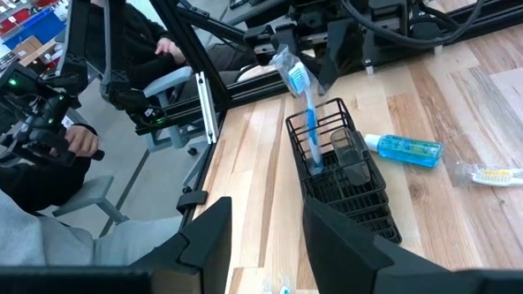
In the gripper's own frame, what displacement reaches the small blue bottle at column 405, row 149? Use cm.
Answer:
Right 19.6 centimetres / down 5.7 centimetres / forward 24.4 centimetres
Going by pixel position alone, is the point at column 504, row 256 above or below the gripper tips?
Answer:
Below
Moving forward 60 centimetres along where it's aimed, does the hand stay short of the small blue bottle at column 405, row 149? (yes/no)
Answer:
No
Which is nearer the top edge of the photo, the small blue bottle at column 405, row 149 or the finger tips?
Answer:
The small blue bottle at column 405, row 149
